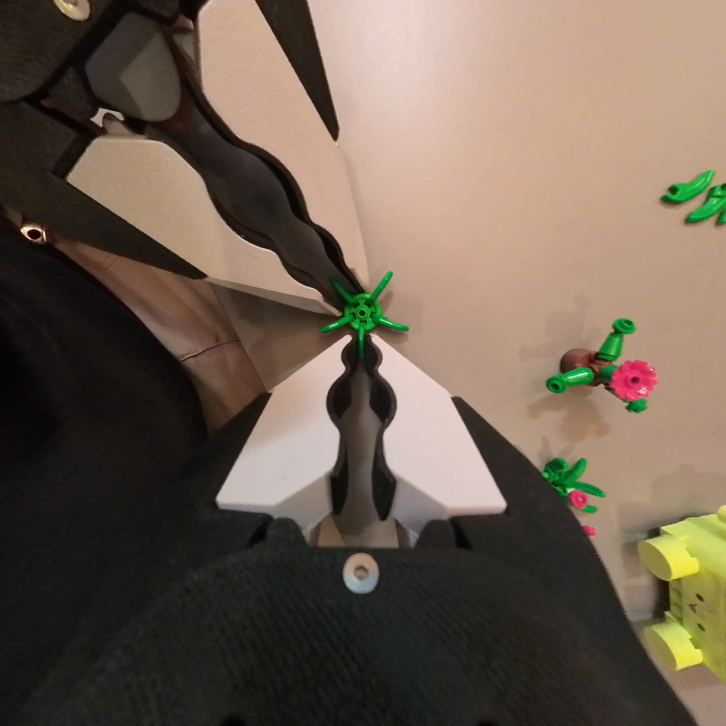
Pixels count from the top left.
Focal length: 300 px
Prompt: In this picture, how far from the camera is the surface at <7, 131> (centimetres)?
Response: 6.9 cm

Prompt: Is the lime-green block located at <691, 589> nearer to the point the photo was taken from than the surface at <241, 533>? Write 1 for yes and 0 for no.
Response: 0

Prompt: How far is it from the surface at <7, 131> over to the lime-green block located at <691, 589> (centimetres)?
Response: 28.9 cm

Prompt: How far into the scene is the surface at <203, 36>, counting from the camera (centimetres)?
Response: 7.4 cm

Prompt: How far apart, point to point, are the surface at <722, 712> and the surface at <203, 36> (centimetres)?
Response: 37.5 cm

